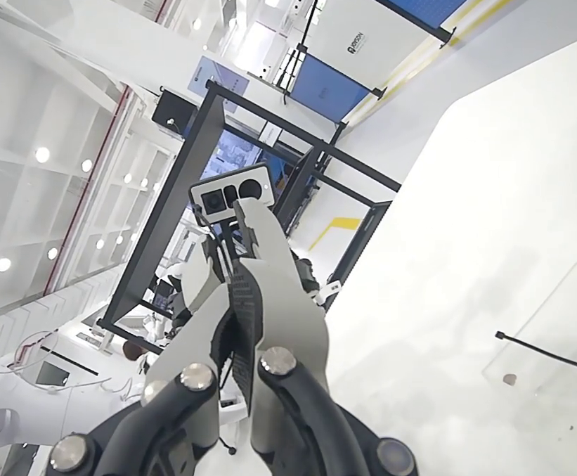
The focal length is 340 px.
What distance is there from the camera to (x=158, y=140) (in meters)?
4.877

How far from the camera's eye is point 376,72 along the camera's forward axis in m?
3.877

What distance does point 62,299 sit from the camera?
440.4cm

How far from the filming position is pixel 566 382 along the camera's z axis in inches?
9.20

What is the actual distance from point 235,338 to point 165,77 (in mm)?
2727

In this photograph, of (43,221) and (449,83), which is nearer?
(449,83)

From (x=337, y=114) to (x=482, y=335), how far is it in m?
4.816

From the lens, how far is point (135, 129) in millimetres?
4636

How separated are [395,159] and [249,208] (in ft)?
8.801

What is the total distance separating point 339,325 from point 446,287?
23.1 cm

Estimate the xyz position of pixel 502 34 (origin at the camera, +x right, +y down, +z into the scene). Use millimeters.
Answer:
(1237, -1181, 2121)

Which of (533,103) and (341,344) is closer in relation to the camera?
(533,103)

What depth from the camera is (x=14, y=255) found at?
11.932ft

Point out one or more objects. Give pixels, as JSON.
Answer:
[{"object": "zip tie", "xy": [231, 449]}]

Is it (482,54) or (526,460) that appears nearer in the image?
(526,460)

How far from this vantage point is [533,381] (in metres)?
0.254

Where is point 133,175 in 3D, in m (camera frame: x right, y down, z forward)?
(-2.492, -0.964, 5.172)

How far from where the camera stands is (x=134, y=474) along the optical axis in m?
0.056
